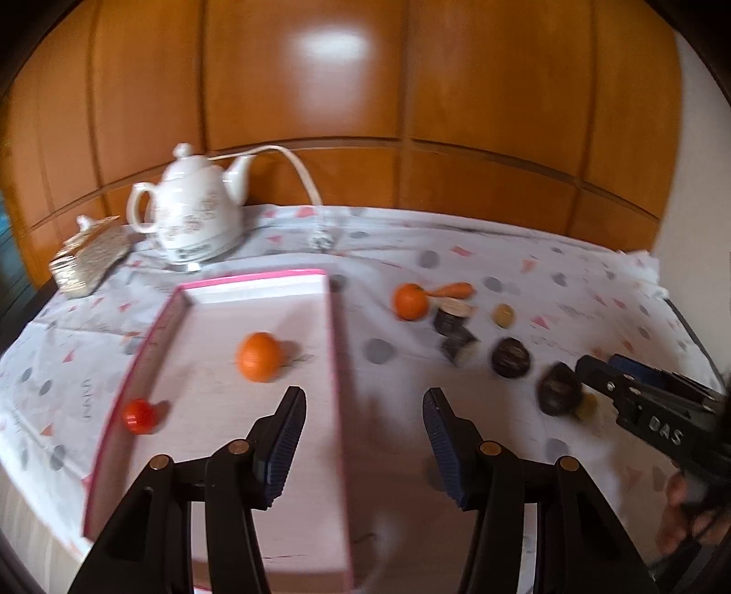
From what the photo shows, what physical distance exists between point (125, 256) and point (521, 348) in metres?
0.72

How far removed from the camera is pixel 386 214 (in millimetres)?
476

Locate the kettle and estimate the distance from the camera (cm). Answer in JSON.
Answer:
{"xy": [192, 214], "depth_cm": 33.1}

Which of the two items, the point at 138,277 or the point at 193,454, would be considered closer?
the point at 193,454

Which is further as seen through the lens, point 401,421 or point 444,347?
point 444,347

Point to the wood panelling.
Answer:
[329, 44]

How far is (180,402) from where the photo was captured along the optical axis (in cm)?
19.8

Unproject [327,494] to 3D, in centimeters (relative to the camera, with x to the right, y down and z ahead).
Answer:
(-2.3, 11.3, 15.4)

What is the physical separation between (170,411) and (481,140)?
591 mm

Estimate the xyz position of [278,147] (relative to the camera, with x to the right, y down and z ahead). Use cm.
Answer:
(-13.9, -27.9, 38.3)

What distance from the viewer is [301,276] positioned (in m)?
0.31

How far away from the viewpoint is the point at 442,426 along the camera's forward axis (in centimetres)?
9.1

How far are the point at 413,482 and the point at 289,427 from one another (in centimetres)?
11.6

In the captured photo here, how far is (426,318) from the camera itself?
0.30 m

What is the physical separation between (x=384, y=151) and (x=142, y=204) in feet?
1.89

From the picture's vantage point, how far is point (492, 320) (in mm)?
307

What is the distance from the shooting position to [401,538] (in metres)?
0.13

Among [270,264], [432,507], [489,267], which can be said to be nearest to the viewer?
[432,507]

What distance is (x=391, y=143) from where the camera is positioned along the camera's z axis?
1.405 ft
